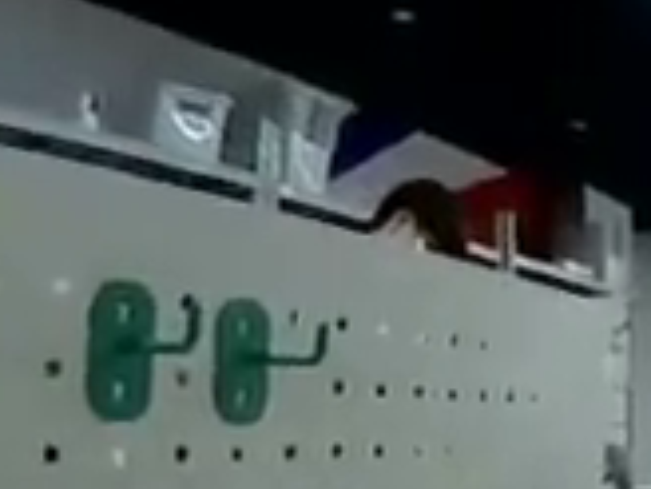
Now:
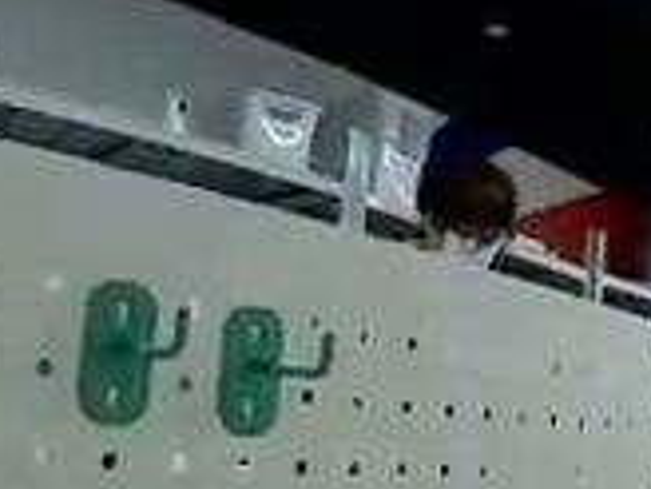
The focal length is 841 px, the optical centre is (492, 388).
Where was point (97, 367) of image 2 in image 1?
[103, 365]
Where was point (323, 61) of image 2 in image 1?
[232, 54]
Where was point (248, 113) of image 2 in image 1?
[159, 107]
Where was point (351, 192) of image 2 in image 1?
[263, 183]
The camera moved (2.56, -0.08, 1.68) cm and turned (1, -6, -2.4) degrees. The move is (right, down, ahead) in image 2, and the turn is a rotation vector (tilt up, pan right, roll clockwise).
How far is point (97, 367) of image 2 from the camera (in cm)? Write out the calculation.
In image 1: (103, 365)
Lens distortion: too large to triangulate
Depth: about 23.9 cm
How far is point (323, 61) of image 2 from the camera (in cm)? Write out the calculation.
In image 1: (232, 54)
Lens distortion: too large to triangulate
Depth: about 345.0 cm
